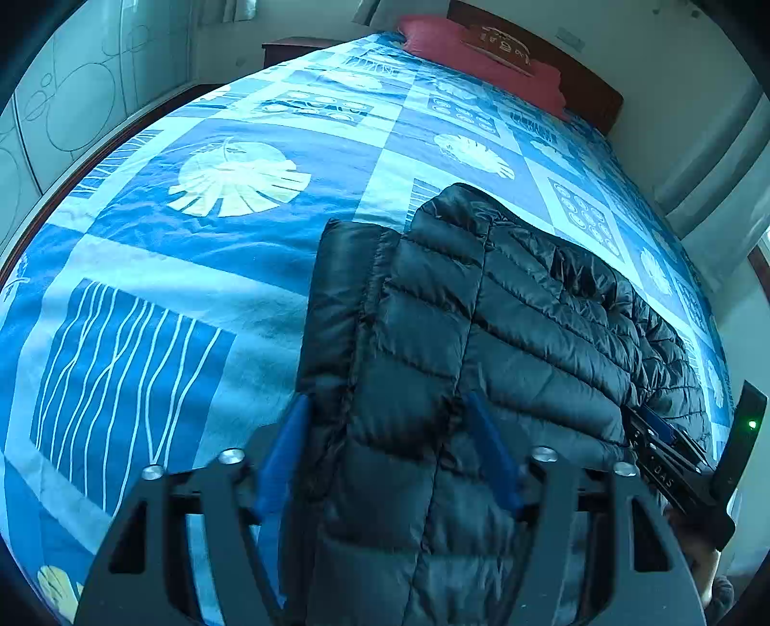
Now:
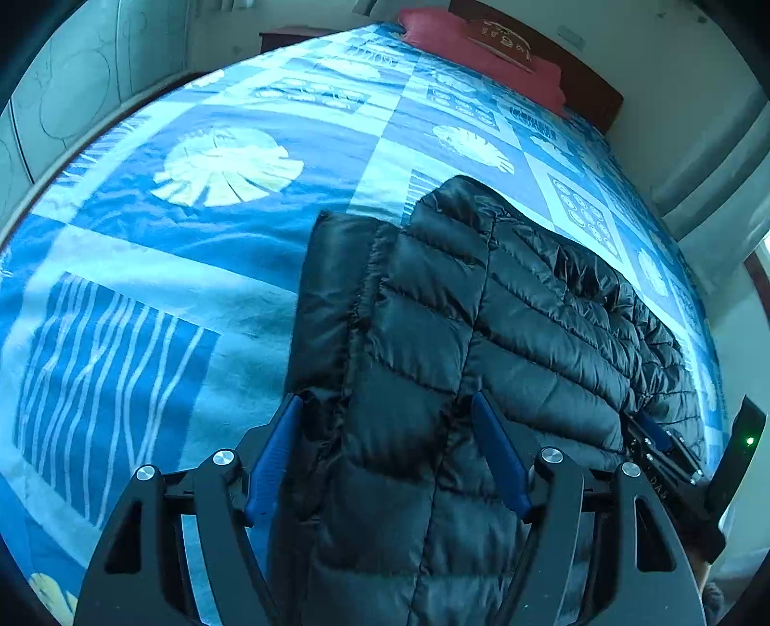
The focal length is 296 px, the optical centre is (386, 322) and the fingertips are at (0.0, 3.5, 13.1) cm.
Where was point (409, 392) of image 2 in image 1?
[412, 379]
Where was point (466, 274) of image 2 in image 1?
[463, 274]
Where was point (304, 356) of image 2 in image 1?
[314, 348]
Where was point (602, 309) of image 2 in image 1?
[600, 307]
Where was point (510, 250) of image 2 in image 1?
[506, 252]
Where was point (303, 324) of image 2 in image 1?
[313, 320]
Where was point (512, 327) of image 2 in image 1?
[507, 323]
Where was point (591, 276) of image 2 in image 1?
[588, 276]
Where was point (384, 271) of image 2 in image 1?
[388, 272]
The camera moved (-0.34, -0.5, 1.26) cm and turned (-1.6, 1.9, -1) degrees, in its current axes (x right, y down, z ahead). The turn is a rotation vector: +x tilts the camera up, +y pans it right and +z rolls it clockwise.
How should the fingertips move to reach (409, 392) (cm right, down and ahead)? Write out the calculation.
Match in image 1: (412, 379)
Lens distortion: too large to triangulate
Depth ≈ 11.6 cm
Right of the camera = (x - centre x) * depth / focal length = (409 - 386) * 11.6 / 296 = 0.9 cm
Down from the camera = (y - centre y) * depth / focal length = (392 - 322) * 11.6 / 296 = 2.7 cm
Offset = (right, down, depth) - fingertips = (0.9, 2.7, 11.6) - (0.0, 3.5, 13.1) = (0.9, -0.8, -1.5) cm
Is that point where the fingertips would close? maybe
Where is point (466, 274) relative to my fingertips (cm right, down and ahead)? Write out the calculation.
Match in image 1: (463, 274)
Lens distortion: small
Corrected for the turn = (463, 274) rotated by (1.6, -1.9, 1) degrees = (454, 267)
Parallax in x = 454 - 466 = -12 px
Pixels from centre = 454 - 386 = 68 px
Depth = (focal length * move right - pixels from centre * move ahead) / parallax = (296 * (-0.34) - 68 * 1.26) / (-12) = (-100.64 - 85.68) / (-12) = -186.32 / (-12) = 15.5 cm
Right of the camera ≈ 4.3 cm
Down from the camera ≈ -2.7 cm
Offset = (right, down, depth) - fingertips = (4.3, -2.7, 15.5) - (0.0, 3.5, 13.1) = (4.3, -6.2, 2.4) cm
Is that point where the fingertips would close? no
